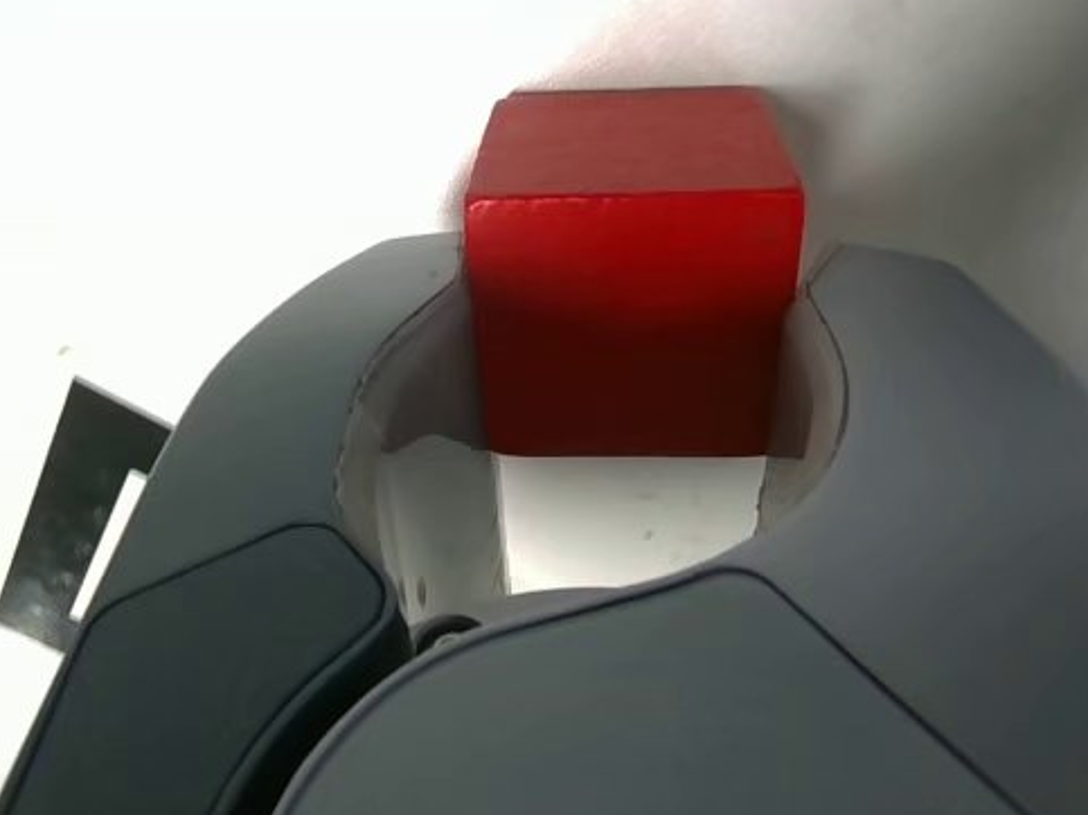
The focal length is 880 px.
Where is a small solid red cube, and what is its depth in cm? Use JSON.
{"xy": [631, 217], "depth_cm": 10.1}
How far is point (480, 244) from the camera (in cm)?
10.6
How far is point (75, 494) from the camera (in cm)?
20.7
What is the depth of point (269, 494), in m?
0.079
